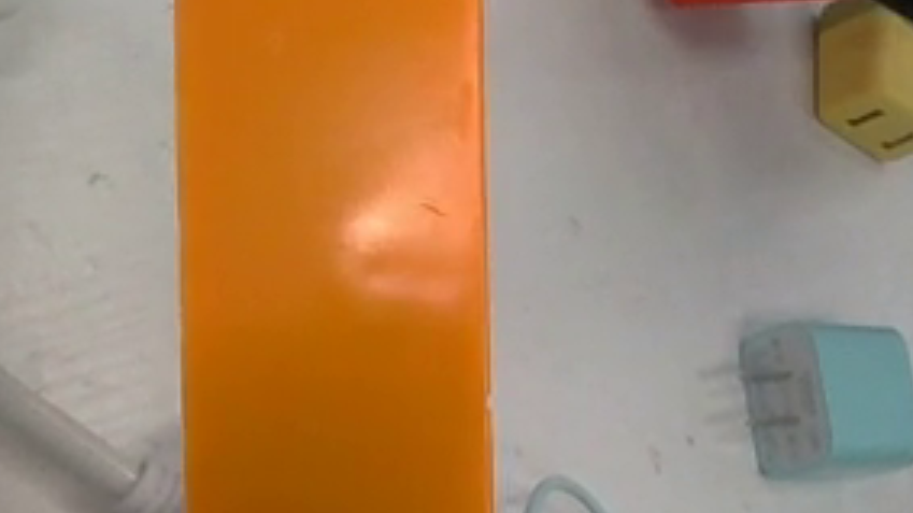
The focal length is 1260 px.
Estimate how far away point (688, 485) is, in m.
0.336
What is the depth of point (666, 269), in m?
0.351
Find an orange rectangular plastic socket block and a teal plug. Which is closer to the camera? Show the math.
Orange rectangular plastic socket block: pixel (330, 88), depth ≈ 12.3 cm
Teal plug: pixel (833, 395), depth ≈ 33.9 cm
Depths: 12.3 < 33.9
Closer: orange rectangular plastic socket block
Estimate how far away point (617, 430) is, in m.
0.324
